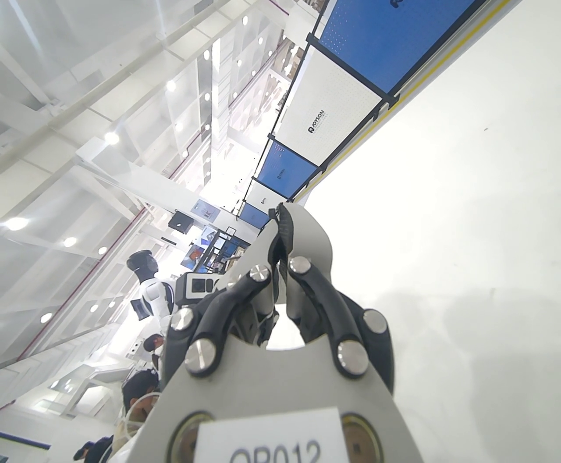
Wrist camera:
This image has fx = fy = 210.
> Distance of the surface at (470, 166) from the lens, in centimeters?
Measured from the camera, the surface at (470, 166) is 20.4 cm away.
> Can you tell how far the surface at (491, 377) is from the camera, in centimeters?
The camera is separated from the surface at (491, 377) by 11.6 cm.
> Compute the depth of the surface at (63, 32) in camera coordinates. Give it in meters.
The distance between the lens and the surface at (63, 32) is 3.457 m.
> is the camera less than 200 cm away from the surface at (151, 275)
yes
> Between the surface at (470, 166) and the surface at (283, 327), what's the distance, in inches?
Straight-line distance, the surface at (470, 166) to the surface at (283, 327): 15.0 in.
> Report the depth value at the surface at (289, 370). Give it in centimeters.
In this image, the depth of the surface at (289, 370) is roughly 6.1 cm.
